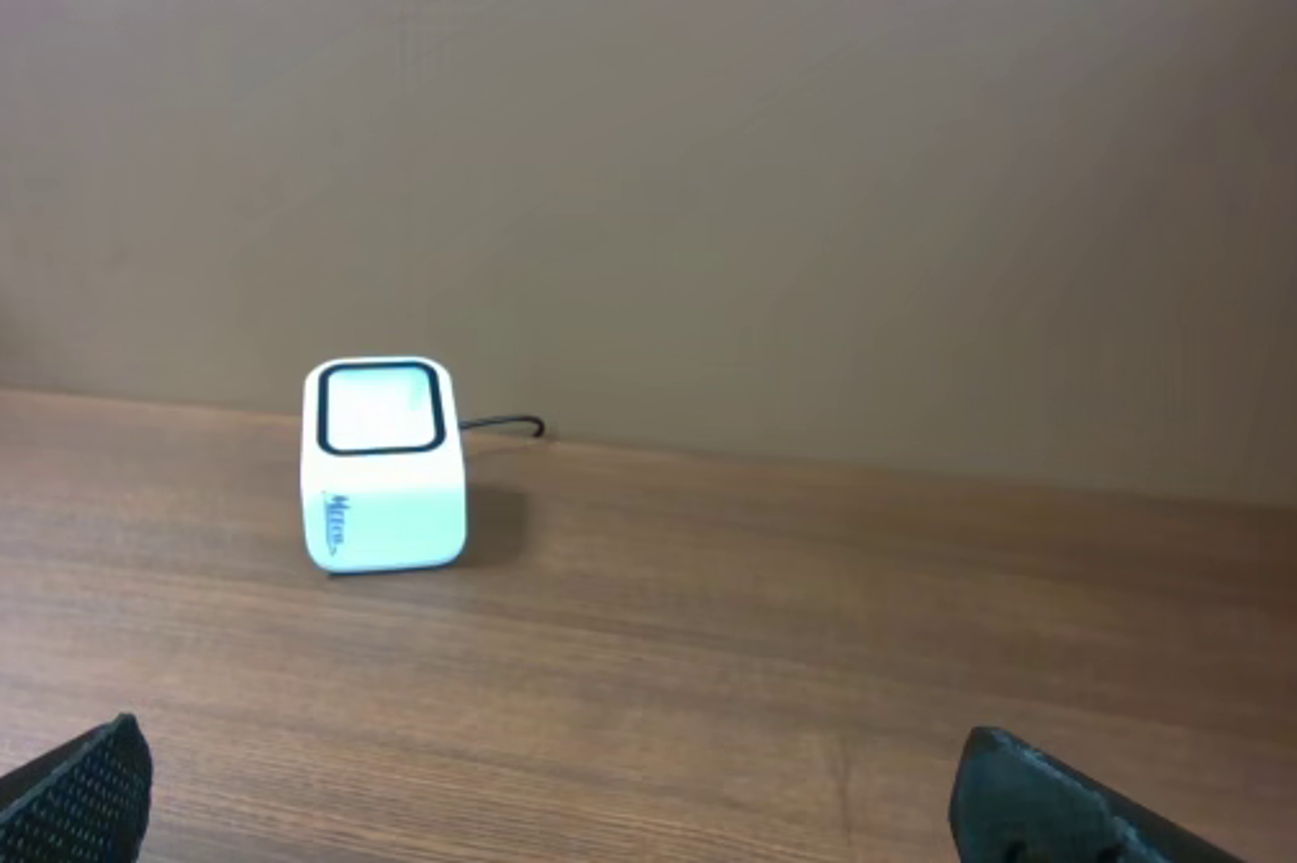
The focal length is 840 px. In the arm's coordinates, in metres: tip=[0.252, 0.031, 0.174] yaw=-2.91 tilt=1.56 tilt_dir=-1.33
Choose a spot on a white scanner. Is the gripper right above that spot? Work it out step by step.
White scanner: pixel (386, 489)
Where the gripper would land: below the picture
Gap right in the picture ~ -0.088 m
Gap up in the picture ~ 0.331 m
Picture right, in the arm's axes = (cos(yaw), sin(yaw)) = (cos(-2.91), sin(-2.91)) = (-0.973, -0.230)
Picture up, in the arm's axes = (-sin(yaw), cos(yaw)) = (0.230, -0.973)
Move = gap right * picture right + gap up * picture up = -0.088 * (-0.973, -0.230) + 0.331 * (0.230, -0.973) = (0.162, -0.302) m
Target = tip + move = (0.252, 0.031) + (0.162, -0.302) = (0.414, -0.271) m
Length of the move = sqrt(0.162**2 + (-0.302)**2) = 0.343 m
Lined up (within 0.02 m)? 0.343 >= 0.02, so no
